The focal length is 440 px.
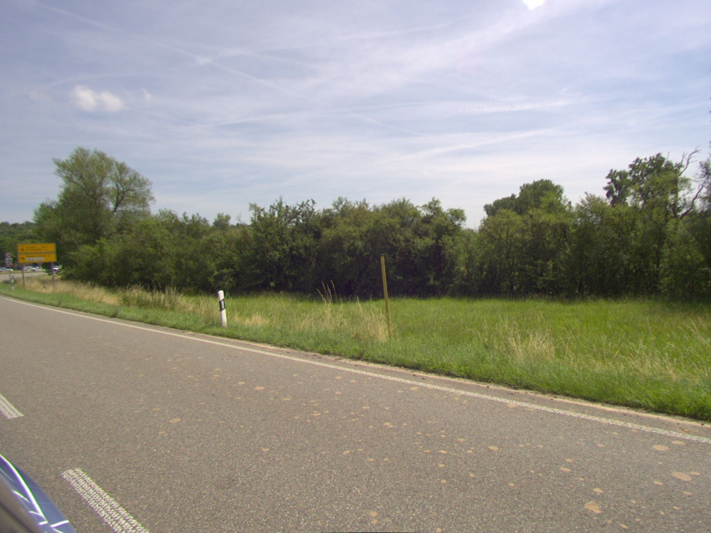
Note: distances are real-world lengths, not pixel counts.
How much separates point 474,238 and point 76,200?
51151 mm

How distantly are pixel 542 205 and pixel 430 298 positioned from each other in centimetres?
869

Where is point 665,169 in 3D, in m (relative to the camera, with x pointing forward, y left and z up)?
(22.52, -16.25, 4.95)

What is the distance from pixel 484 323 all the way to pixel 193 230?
3202cm

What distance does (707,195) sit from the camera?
65.1ft

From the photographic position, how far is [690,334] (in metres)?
11.6

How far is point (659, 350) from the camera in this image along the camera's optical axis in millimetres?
9876

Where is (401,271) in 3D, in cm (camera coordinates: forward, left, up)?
(2819, -296, -29)

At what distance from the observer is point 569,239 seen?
75.4 feet

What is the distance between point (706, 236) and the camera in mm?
19370

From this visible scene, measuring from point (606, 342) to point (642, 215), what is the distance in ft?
42.4

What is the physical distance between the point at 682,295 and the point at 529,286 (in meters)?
6.94

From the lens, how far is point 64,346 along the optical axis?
365 inches

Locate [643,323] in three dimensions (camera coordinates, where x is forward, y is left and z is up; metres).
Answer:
(13.71, -9.17, -1.77)

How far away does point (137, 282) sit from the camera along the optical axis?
3957 cm

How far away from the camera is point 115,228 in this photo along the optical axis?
55.4 m

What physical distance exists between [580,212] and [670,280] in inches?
206

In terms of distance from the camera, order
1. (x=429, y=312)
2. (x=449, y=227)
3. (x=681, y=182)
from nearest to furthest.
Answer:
1. (x=429, y=312)
2. (x=681, y=182)
3. (x=449, y=227)

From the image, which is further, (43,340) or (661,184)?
(661,184)

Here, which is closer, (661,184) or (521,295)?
(661,184)

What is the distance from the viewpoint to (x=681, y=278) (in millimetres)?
20045

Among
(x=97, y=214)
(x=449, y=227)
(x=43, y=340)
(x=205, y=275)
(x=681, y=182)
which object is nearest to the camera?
(x=43, y=340)
